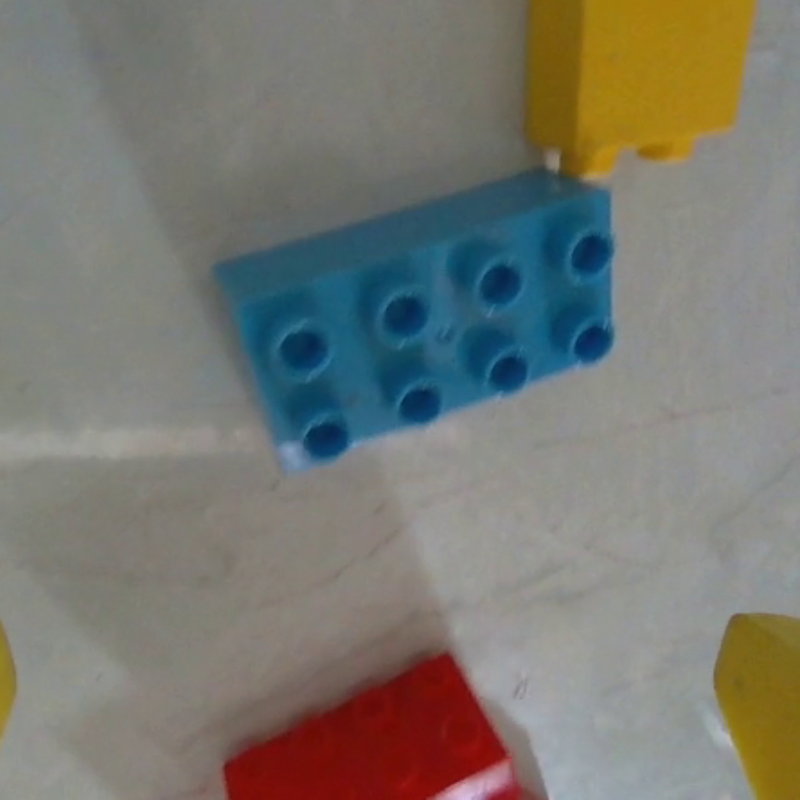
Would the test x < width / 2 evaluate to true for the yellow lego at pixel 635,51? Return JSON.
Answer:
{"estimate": "no"}
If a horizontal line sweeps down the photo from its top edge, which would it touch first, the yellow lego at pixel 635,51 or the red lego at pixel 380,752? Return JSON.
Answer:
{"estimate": "the yellow lego"}
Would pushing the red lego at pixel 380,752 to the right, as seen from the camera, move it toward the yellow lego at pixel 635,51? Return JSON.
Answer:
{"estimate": "yes"}
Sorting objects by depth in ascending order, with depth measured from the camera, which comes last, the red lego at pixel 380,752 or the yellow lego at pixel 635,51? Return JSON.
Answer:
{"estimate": "the red lego"}
